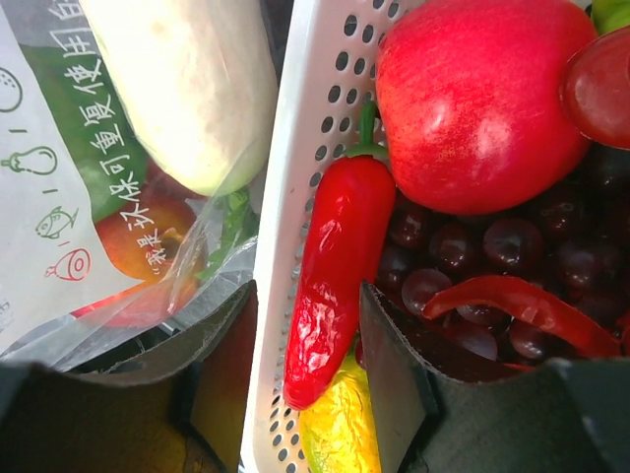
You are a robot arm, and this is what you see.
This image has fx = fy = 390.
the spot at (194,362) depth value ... 0.08 metres
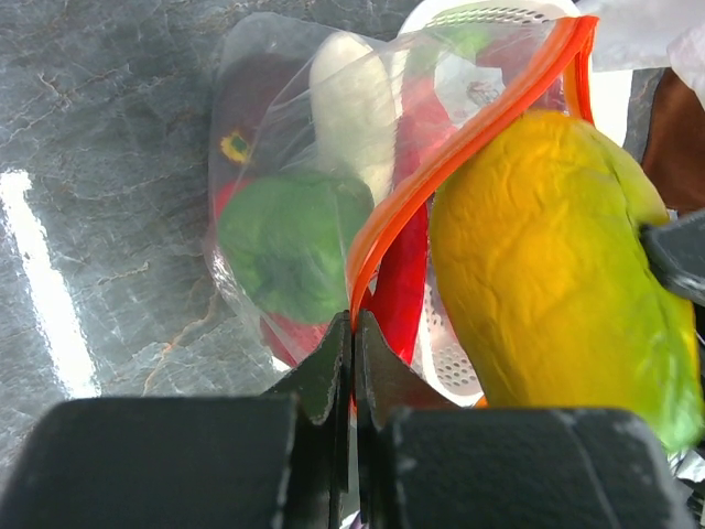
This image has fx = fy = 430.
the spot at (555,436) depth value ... 0.03 metres
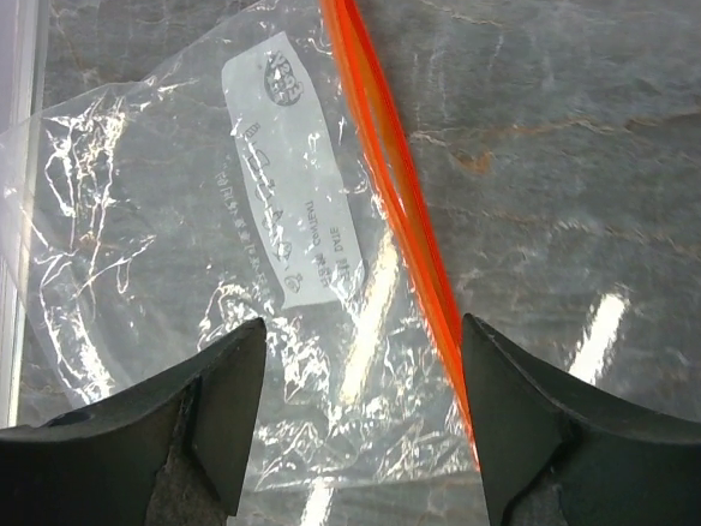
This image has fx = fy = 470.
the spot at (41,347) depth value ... 0.33 metres
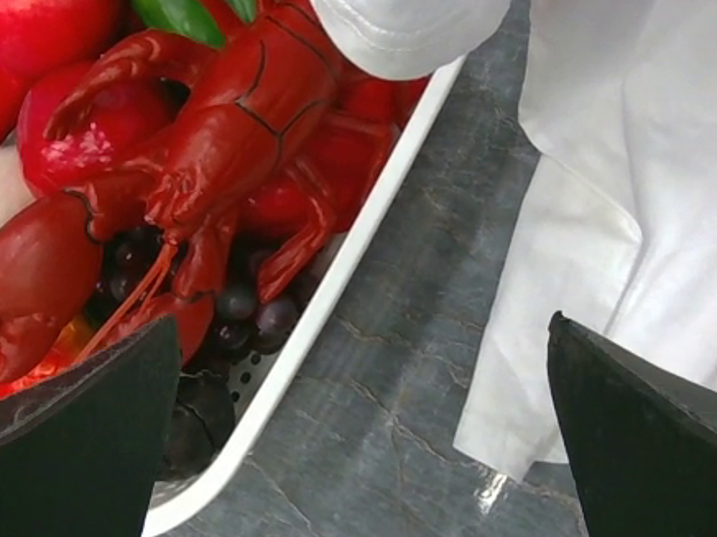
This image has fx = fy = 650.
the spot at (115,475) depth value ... 0.11 metres
